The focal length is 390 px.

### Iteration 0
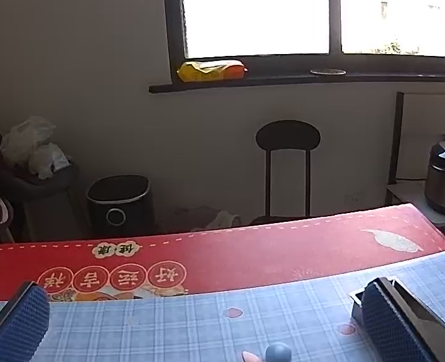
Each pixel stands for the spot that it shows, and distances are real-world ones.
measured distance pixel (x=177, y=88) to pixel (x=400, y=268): 1.00 meters.
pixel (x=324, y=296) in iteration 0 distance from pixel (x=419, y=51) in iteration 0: 1.51 meters.

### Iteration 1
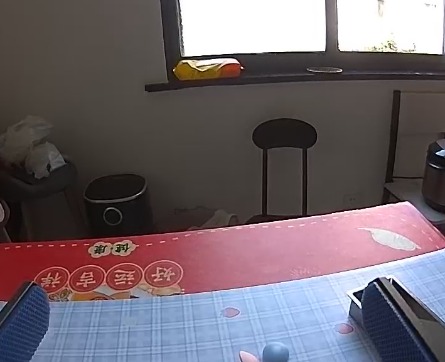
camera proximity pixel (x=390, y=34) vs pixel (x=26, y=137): Pixel (x=26, y=137).
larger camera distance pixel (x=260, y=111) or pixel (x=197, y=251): Pixel (x=260, y=111).

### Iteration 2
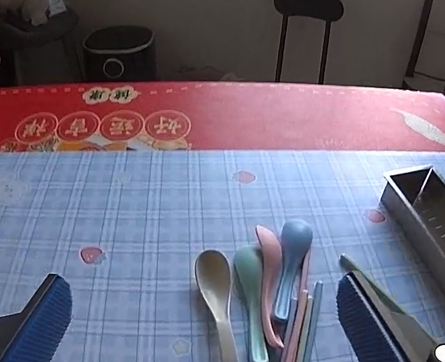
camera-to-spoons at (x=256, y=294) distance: 0.37 meters.
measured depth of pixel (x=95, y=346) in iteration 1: 0.52 meters.

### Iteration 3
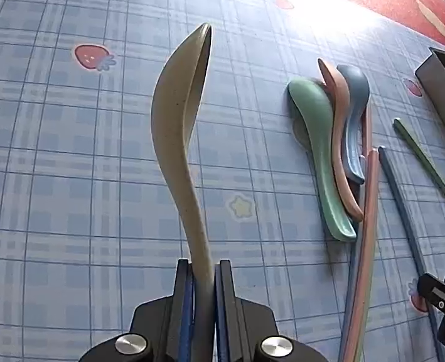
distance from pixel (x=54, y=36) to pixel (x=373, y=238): 0.27 meters.

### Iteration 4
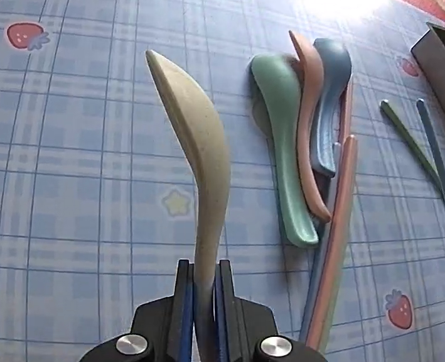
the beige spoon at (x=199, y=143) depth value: 0.10 meters.
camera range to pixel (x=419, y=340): 0.23 meters.
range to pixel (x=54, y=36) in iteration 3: 0.24 meters.
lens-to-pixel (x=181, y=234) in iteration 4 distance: 0.20 meters.
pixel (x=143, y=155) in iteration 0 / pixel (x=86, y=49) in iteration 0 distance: 0.46 meters.
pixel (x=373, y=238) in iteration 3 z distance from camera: 0.26 meters.
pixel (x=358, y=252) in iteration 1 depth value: 0.71 meters.
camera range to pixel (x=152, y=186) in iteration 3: 0.22 meters.
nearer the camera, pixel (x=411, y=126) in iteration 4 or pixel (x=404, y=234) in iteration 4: Pixel (x=404, y=234) in iteration 4.
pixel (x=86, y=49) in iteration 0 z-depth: 1.29 meters.
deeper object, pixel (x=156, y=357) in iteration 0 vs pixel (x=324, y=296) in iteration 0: Pixel (x=324, y=296) in iteration 0.
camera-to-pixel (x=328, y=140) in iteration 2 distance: 0.59 meters.
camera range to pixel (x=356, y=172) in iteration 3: 0.27 meters.
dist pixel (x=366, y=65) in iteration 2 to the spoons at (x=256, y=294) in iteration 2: 1.35 meters.
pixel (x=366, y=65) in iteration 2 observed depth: 1.45 meters.
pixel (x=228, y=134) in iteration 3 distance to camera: 0.26 meters.
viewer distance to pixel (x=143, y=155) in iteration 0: 1.46 meters.
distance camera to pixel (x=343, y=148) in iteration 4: 0.26 meters.
